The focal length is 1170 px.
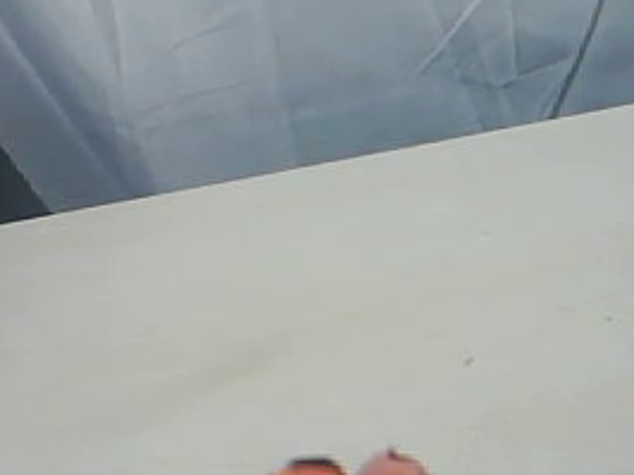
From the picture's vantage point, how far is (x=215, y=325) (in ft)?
1.79

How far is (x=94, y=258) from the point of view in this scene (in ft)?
2.06

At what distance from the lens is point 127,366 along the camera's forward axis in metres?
0.53

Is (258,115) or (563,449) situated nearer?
(563,449)

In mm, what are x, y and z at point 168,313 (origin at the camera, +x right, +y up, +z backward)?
(-71, -36, -561)

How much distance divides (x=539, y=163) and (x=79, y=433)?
0.29 meters

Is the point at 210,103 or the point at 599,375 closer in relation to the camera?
the point at 599,375

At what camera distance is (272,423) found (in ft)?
1.54

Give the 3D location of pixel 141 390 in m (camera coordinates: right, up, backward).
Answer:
(-0.075, -0.066, -0.507)

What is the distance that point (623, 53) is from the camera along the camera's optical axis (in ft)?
2.52

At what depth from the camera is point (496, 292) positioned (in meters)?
0.53

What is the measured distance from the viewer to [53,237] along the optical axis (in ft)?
2.17

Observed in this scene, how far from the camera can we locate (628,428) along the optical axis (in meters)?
0.43

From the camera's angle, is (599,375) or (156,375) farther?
(156,375)

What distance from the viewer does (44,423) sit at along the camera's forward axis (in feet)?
1.63

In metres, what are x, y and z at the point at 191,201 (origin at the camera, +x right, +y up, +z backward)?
(-0.072, 0.021, -0.673)

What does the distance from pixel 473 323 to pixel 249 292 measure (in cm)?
11.7

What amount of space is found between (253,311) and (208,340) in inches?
1.07

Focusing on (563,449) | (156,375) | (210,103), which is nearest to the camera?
(563,449)

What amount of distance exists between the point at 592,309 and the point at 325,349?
0.381 feet

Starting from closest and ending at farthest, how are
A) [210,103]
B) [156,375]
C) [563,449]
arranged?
[563,449] < [156,375] < [210,103]

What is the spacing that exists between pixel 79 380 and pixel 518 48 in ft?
1.26

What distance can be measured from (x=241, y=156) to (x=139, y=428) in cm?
32.5
